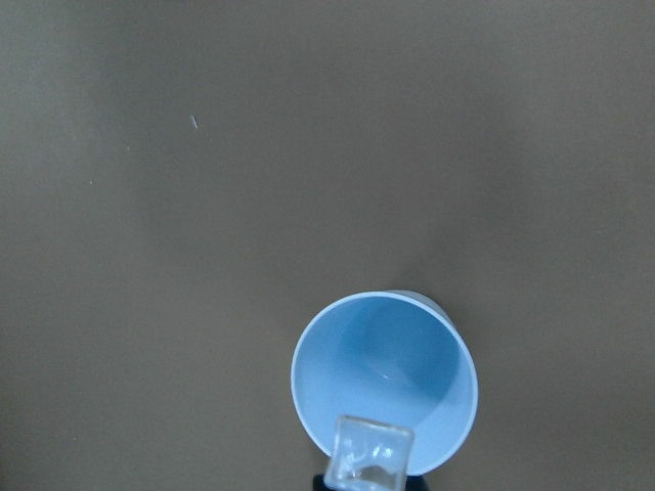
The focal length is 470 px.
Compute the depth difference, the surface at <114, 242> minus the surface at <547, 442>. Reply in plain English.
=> The surface at <114, 242> is farther by 2.9 inches.
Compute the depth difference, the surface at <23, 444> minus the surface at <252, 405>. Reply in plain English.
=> The surface at <23, 444> is farther by 2.1 inches.
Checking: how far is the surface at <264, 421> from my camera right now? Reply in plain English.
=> Its depth is about 11.7 inches.
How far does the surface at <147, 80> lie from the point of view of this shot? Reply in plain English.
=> 12.4 inches.
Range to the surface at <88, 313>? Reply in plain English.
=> Roughly 13.1 inches.
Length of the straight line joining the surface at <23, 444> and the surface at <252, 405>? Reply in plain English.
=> approx 7.7 inches
